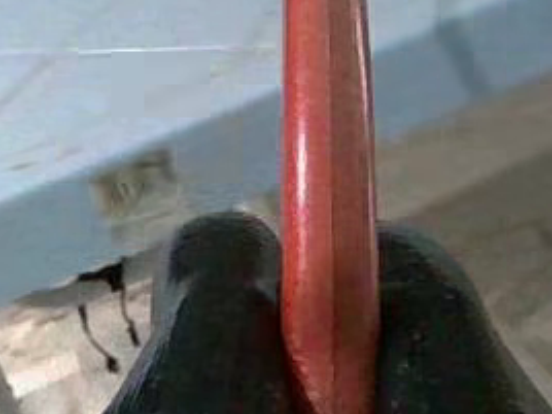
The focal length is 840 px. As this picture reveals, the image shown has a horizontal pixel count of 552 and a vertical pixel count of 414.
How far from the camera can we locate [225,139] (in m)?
0.316

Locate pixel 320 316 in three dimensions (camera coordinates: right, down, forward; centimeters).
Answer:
(0.4, 0.9, 6.9)

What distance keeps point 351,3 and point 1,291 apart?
0.823ft

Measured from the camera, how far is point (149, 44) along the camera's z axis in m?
0.387

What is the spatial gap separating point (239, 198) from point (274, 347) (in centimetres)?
25.9

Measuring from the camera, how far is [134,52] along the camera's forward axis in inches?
15.12

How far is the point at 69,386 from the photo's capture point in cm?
128.2

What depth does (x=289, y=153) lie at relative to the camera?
78 mm

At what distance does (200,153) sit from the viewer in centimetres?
31.5

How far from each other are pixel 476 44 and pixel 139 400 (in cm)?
30.2

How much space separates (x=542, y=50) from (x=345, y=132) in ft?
0.985

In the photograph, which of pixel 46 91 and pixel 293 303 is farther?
pixel 46 91

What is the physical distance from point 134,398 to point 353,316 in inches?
0.74

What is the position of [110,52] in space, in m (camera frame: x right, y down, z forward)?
(-0.078, -0.073, 0.392)

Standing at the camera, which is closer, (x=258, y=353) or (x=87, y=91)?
(x=258, y=353)

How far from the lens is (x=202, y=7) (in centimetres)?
41.4

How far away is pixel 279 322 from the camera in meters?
0.072

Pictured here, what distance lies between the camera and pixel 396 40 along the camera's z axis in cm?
32.9

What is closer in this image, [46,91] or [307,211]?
[307,211]

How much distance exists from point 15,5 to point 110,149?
24.8 cm

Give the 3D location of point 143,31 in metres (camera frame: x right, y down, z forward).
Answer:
(-0.064, -0.085, 0.403)
